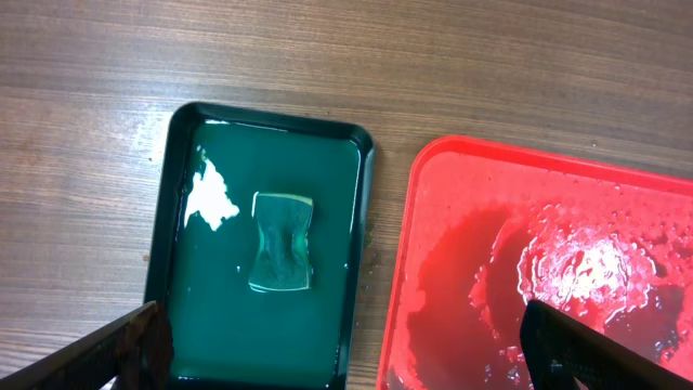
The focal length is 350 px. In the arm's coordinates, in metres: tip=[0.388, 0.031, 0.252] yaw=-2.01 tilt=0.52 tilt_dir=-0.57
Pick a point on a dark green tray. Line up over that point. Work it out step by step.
Dark green tray: pixel (306, 131)
Spot straight below the gripper: (327, 243)
Offset right in the image ≈ -0.022 m
Offset up in the image ≈ 0.113 m
Image right, in the arm's axes = (cos(yaw), sin(yaw)) = (cos(-2.01), sin(-2.01)) = (-0.425, -0.905)
Image up, in the arm's axes = (-sin(yaw), cos(yaw)) = (0.905, -0.425)
Move = offset right × image right + offset up × image up = -0.022 × (-0.425, -0.905) + 0.113 × (0.905, -0.425) = (0.112, -0.028) m
Goal = tip + move = (0.388, 0.031) + (0.112, -0.028) = (0.500, 0.003) m
Length of the move = √(0.112² + (-0.028)²) = 0.115 m
Lined up before the move (within 0.02 m)? 0.115 ≥ 0.02, so no
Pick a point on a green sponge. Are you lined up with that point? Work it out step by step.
Green sponge: pixel (283, 210)
Spot straight below the gripper: (327, 243)
Offset right in the image ≈ -0.042 m
Offset up in the image ≈ 0.033 m
Image right, in the arm's axes = (cos(yaw), sin(yaw)) = (cos(-2.01), sin(-2.01)) = (-0.425, -0.905)
Image up, in the arm's axes = (-sin(yaw), cos(yaw)) = (0.905, -0.425)
Move = offset right × image right + offset up × image up = -0.042 × (-0.425, -0.905) + 0.033 × (0.905, -0.425) = (0.048, 0.024) m
Goal = tip + move = (0.388, 0.031) + (0.048, 0.024) = (0.436, 0.055) m
Length of the move = √(0.048² + 0.024²) = 0.054 m
Lined up (within 0.02 m)? 0.054 ≥ 0.02, so no
